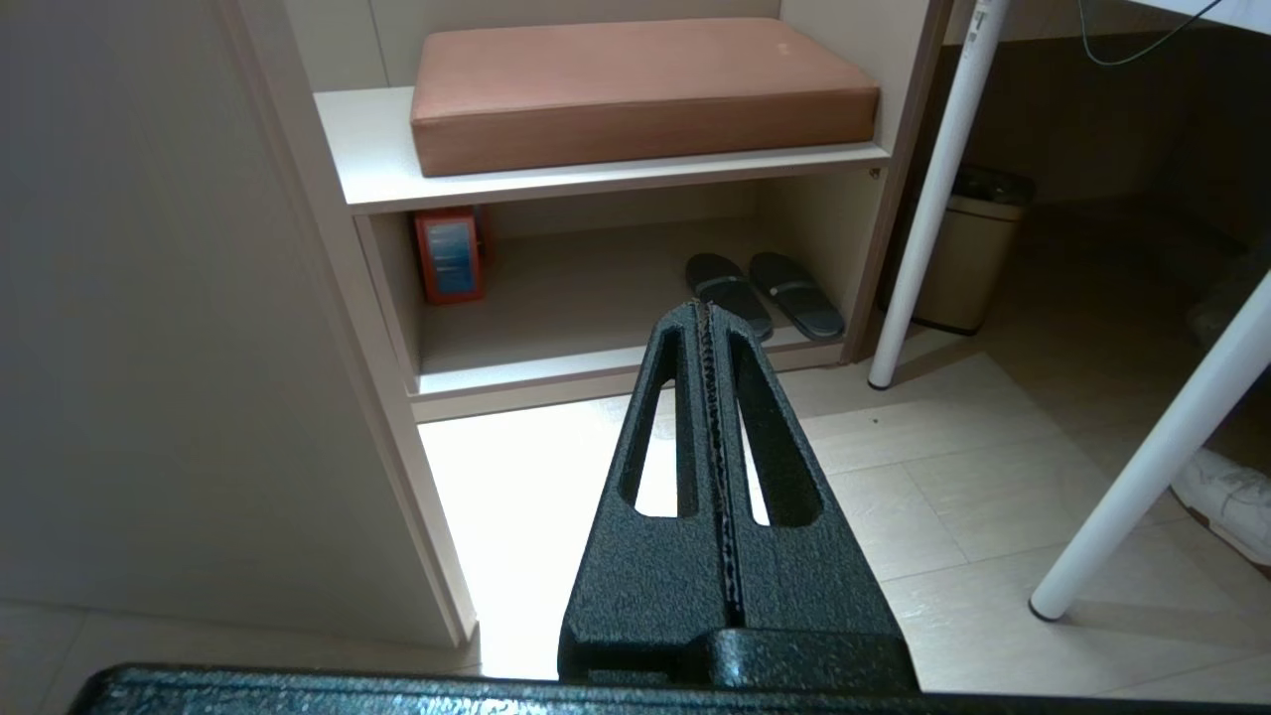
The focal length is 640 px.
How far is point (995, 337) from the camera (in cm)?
132.5
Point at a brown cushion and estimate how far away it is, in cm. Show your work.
Pixel: (549, 95)
Edge pixels: (412, 105), (863, 73)
Apparent size = √((863 − 412)² + (105 − 73)²) = 452 px
Actual size ≈ 69.0 cm
Distance = focal length × actual size ÷ apparent size = 640 × 69.0 ÷ 452 = 97.7 cm
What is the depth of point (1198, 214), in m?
1.728
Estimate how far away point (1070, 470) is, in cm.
106.3
